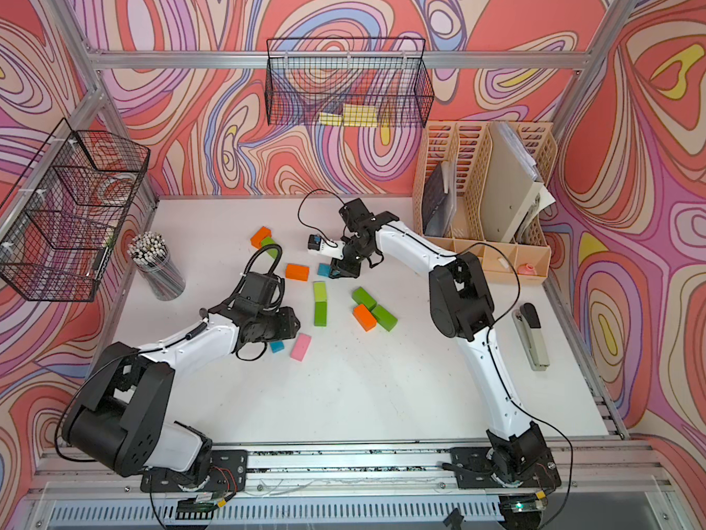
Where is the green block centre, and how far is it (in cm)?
(320, 309), 97.3 cm
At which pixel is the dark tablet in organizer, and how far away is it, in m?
(439, 211), 1.063 m
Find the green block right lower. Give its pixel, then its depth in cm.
(386, 320), 94.0 cm
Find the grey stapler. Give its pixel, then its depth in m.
(527, 319), 0.913 m
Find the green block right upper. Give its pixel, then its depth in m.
(360, 295), 0.988 m
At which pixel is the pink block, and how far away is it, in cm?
(301, 342), 92.1 cm
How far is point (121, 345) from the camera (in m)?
0.482
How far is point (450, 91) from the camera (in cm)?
100.9
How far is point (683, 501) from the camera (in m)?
0.719
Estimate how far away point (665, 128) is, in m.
0.736
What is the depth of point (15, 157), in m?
0.710
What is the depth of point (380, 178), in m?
1.224
